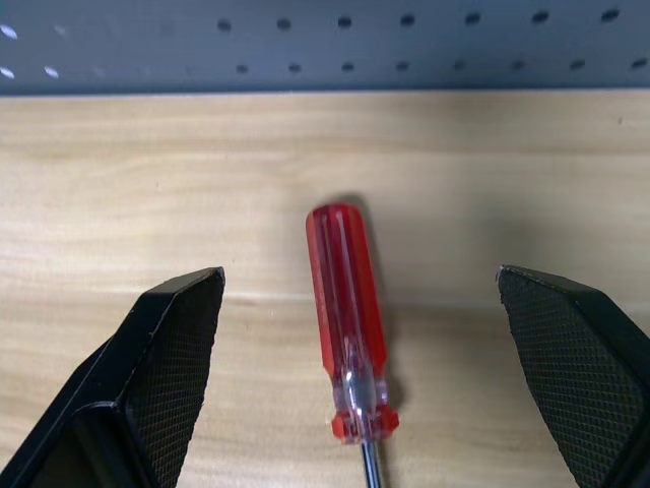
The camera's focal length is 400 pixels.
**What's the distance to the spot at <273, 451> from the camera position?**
Maybe 6 inches.

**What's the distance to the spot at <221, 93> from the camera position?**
Maybe 9 inches.

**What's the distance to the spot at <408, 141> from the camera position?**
Maybe 7 inches.

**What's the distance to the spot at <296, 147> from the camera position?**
Maybe 8 inches.

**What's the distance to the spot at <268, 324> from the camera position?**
Maybe 7 inches.

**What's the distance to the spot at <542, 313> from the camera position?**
Maybe 3 inches.

